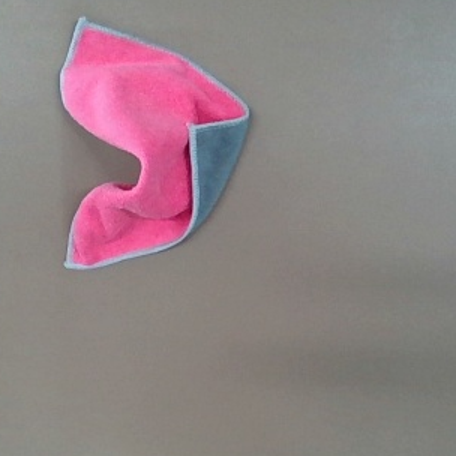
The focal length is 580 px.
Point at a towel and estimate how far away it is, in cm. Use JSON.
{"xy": [146, 149], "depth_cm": 47.5}
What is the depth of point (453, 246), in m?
0.566
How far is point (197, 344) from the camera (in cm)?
59.3
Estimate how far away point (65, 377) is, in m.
0.603
